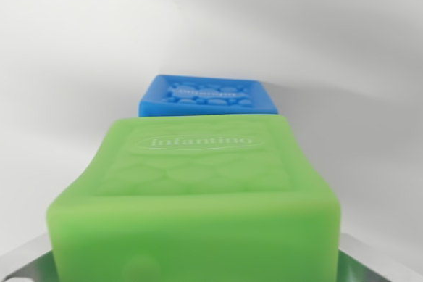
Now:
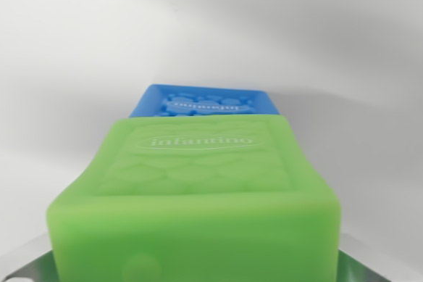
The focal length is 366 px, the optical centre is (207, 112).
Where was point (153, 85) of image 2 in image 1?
[159, 75]
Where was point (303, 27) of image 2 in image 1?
[298, 22]
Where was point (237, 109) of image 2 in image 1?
[234, 95]
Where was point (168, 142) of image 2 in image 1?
moved
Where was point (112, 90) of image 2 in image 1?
[121, 79]
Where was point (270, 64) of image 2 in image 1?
[267, 56]
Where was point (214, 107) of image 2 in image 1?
[213, 94]
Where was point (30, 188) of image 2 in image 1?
[43, 168]
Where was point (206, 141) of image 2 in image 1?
moved
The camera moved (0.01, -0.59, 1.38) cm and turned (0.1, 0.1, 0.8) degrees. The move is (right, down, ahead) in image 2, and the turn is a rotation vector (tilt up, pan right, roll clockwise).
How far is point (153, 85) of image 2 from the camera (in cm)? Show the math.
Same point in image 1: (159, 75)
Lens distortion: small
Corrected for the turn = (159, 75) rotated by (-0.1, -0.1, -0.8) degrees = (158, 76)
Shift in y = 76 - 85 = -9 px, too small to triangulate
Depth by eye: about 16.3 cm
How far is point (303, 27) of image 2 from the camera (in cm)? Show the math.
Same point in image 1: (298, 22)
Lens distortion: small
Corrected for the turn = (298, 22) rotated by (-0.1, -0.1, -0.8) degrees = (296, 21)
Shift in x = 296 - 303 = -7 px, too small to triangulate
Depth by eye: about 15.8 cm
